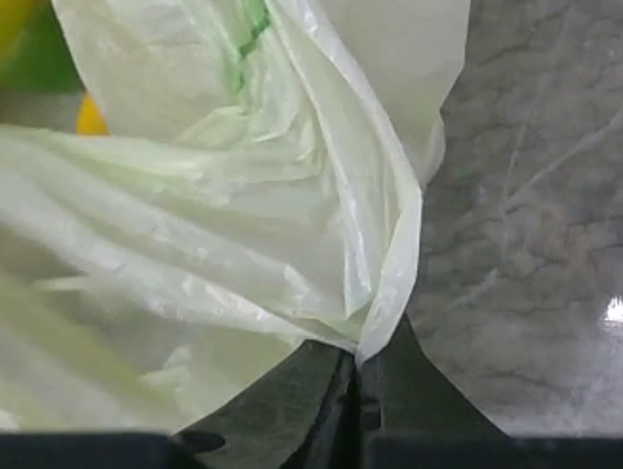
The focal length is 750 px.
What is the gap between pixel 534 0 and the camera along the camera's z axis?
186mm

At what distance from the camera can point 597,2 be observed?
0.18 meters

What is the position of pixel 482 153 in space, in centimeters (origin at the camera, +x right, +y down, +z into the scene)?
(4.7, -2.2, 20.2)

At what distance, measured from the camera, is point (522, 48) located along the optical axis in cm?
19.0

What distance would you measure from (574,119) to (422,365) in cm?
10.9

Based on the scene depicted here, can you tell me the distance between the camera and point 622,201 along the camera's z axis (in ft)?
0.60

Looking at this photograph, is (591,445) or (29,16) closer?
(591,445)

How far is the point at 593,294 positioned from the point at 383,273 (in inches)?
3.59

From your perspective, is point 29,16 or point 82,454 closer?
point 82,454

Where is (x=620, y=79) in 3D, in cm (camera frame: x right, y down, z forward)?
(7.6, -3.8, 17.7)

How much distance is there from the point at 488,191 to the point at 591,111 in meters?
0.04

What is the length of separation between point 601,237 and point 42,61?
0.592 ft

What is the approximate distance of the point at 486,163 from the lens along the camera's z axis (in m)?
0.20

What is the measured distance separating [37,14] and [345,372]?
17.3 cm

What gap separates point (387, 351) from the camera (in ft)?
0.35

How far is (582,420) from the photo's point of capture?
0.20 m

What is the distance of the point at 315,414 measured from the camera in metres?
0.09

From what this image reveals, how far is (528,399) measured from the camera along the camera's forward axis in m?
0.21

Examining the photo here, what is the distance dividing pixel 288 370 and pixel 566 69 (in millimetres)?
123

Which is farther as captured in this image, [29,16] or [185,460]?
[29,16]

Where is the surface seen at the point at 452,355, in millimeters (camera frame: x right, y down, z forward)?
(42, 36, 220)
